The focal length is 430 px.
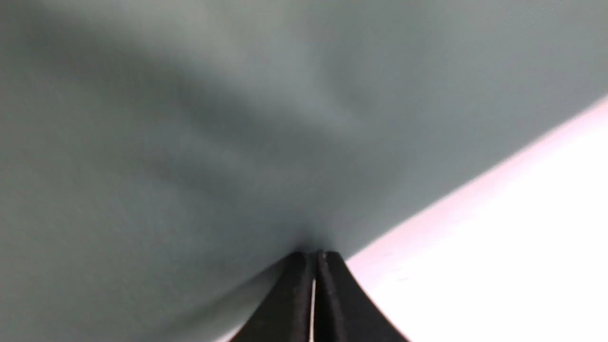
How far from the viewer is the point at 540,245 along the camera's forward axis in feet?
0.528

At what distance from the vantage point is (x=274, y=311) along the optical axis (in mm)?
84

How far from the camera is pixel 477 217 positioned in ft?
0.509

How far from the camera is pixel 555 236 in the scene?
0.528ft

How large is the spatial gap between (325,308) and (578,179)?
0.387 feet

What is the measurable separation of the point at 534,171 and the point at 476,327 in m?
0.062

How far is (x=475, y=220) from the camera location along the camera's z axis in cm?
15.5

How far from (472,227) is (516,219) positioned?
0.017 m

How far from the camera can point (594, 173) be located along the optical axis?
15.7cm

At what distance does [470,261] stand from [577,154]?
5.4cm

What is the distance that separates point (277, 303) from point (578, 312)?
0.468ft

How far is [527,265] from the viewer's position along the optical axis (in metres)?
0.162

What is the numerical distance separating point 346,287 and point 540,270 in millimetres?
107

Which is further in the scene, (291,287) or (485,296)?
(485,296)

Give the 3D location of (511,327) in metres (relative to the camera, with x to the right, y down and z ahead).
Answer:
(0.079, 0.058, 0.166)

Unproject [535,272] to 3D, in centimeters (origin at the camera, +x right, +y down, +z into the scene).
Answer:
(8.7, 3.6, 16.3)

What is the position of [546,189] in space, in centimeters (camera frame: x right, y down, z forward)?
(8.7, 0.5, 15.6)

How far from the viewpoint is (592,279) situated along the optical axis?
0.549ft

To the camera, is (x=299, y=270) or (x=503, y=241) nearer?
(x=299, y=270)

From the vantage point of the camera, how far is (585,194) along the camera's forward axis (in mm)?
159

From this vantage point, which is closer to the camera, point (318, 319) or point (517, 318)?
point (318, 319)
